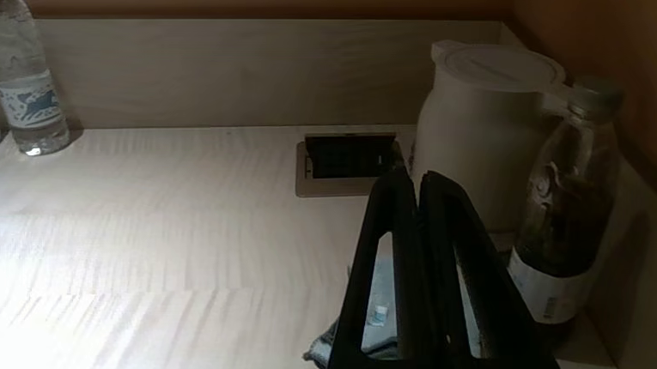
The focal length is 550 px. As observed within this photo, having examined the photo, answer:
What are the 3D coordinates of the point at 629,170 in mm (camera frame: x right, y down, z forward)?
(237, -11, 418)

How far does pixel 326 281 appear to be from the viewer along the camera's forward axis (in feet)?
1.75

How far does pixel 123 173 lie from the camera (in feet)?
2.29

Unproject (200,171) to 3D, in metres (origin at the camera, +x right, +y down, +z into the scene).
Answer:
(-0.158, -0.015, 0.705)

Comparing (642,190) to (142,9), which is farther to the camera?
(142,9)

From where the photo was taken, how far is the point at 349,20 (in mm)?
713

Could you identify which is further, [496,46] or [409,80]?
[409,80]

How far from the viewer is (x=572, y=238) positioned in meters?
0.38

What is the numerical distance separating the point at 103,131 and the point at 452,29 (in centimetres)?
49.1

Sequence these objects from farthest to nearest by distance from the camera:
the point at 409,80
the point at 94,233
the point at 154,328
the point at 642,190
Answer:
the point at 409,80 > the point at 94,233 > the point at 154,328 > the point at 642,190

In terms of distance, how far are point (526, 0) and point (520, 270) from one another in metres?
0.39

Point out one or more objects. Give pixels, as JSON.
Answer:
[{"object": "cloth", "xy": [375, 315]}]

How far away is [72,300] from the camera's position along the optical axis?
521mm

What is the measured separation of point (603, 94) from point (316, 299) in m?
0.30

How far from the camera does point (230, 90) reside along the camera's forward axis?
0.77 m

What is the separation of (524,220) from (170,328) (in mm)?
315

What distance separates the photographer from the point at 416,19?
0.72 metres

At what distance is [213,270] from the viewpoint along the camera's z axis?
0.55 m
